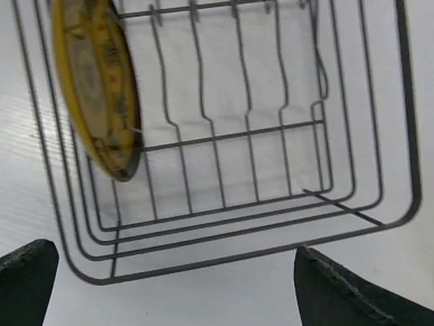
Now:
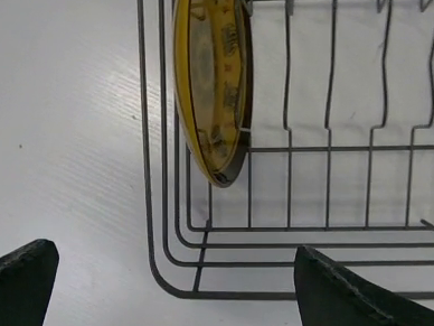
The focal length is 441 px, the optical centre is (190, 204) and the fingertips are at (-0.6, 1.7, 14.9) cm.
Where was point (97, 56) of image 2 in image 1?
out of view
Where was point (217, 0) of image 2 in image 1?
[92, 19]
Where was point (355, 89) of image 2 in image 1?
[226, 84]
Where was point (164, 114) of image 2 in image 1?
[60, 129]
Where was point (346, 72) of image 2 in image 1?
[217, 71]
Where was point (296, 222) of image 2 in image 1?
[198, 208]
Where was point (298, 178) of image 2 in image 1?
[192, 169]
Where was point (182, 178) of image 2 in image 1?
[87, 186]
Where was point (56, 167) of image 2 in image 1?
out of view
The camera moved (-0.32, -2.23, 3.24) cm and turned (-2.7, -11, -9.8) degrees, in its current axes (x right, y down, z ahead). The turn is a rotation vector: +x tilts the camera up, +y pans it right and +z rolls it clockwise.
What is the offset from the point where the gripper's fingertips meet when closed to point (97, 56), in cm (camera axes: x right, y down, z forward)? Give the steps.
In image 1: out of view, so can't triangulate
Depth by eye ≈ 34.7 cm
Right of the camera = (x − centre x) × depth / focal length = (97 − 190) × 34.7 / 441 = -7.3 cm
Down from the camera = (y − centre y) × depth / focal length = (56 − 204) × 34.7 / 441 = -11.6 cm
Offset = (right, down, depth) − fingertips = (-7.3, -11.6, 34.7) − (-0.6, 1.7, 14.9) = (-6.7, -13.3, 19.8) cm
Between the fingers? no
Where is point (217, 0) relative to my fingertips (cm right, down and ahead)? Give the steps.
In image 1: (92, 19)
Lens distortion: small
Corrected for the turn = (92, 19) rotated by (2.7, 11, 9.8) degrees = (211, -9)
Disparity in y = -9 − 0 = -9 px, too small to triangulate
Depth by eye ≈ 25.6 cm
Right of the camera = (x − centre x) × depth / focal length = (217 − 190) × 25.6 / 441 = 1.6 cm
Down from the camera = (y − centre y) × depth / focal length = (0 − 204) × 25.6 / 441 = -11.8 cm
Offset = (right, down, depth) − fingertips = (1.6, -11.8, 25.6) − (-0.6, 1.7, 14.9) = (2.2, -13.5, 10.7) cm
Between the fingers? no
